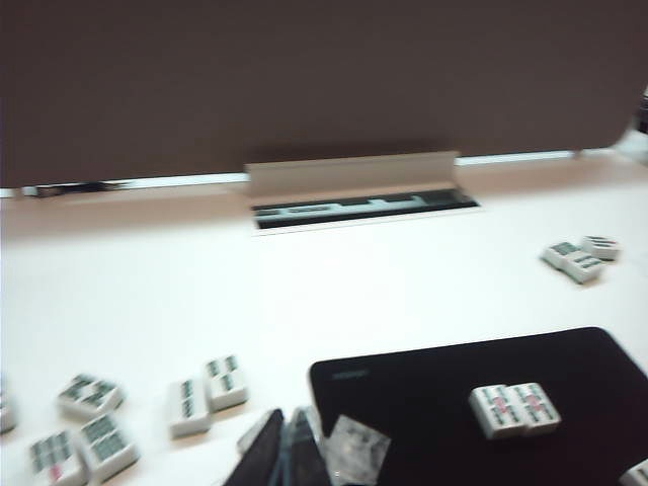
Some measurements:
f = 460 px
| point [475, 58] depth estimate (m) | 0.731 |
| point [245, 276] distance from lens (m) | 0.577 |
| farther object (point [602, 73] | point [527, 315]) | point [602, 73] |
